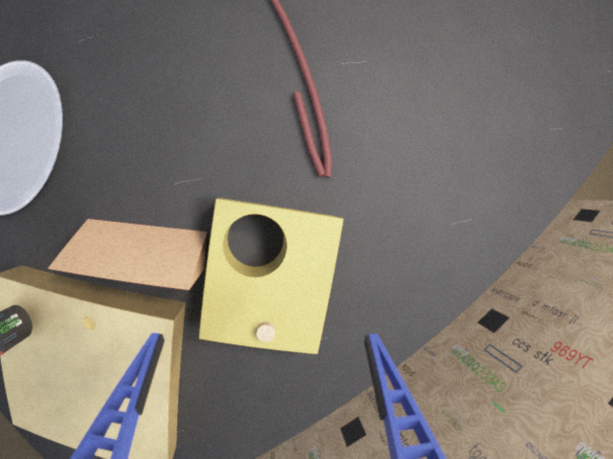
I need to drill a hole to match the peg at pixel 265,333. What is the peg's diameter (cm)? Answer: about 1.3 centimeters
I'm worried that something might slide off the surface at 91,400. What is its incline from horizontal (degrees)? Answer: about 0°
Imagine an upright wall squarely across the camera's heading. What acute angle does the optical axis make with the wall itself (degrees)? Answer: about 10°
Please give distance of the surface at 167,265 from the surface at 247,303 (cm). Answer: about 6.2 centimeters
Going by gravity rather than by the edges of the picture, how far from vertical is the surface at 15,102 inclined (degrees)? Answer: about 90°
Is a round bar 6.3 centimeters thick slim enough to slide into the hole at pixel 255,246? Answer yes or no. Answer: no
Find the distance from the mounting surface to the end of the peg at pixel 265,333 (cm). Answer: about 0.8 centimeters
